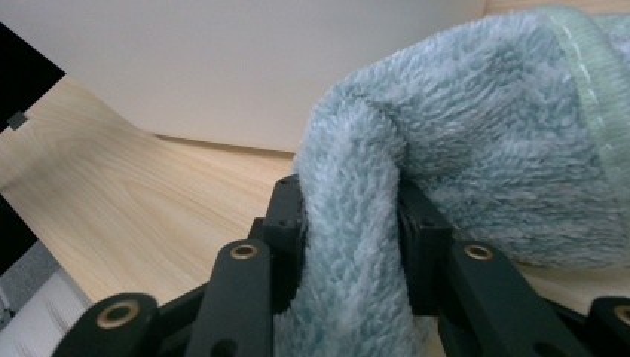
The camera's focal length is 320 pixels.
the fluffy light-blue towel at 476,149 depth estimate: 8.0 cm
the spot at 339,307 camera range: 6.9 cm
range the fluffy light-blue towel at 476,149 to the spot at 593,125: 2.3 cm
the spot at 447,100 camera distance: 7.5 cm
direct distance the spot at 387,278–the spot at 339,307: 1.2 cm
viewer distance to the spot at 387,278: 7.2 cm
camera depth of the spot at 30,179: 30.9 cm
